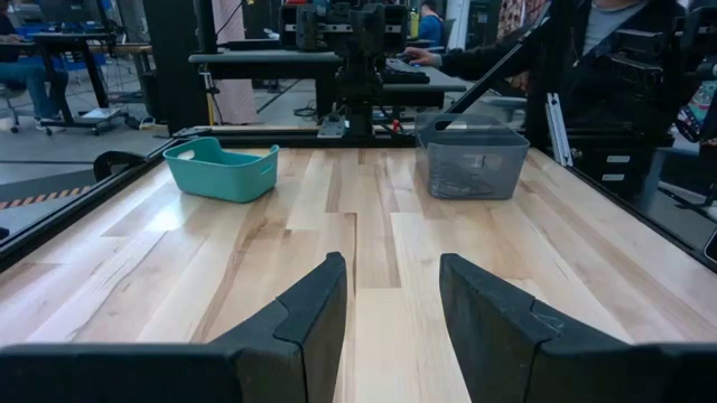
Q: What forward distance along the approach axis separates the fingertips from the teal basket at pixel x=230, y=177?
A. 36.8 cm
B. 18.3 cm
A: A
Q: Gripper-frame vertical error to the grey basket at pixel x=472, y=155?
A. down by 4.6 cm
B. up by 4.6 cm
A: A
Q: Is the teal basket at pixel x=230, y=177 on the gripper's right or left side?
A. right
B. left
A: B
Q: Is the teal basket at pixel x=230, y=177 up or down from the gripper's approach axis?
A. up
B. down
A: B
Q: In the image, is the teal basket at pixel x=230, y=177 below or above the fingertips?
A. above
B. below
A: A
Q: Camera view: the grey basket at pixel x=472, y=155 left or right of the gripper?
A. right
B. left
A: A
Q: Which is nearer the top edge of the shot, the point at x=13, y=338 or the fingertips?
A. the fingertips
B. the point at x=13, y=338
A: A
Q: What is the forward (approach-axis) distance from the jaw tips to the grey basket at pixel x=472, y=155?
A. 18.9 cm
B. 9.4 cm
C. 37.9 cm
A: C
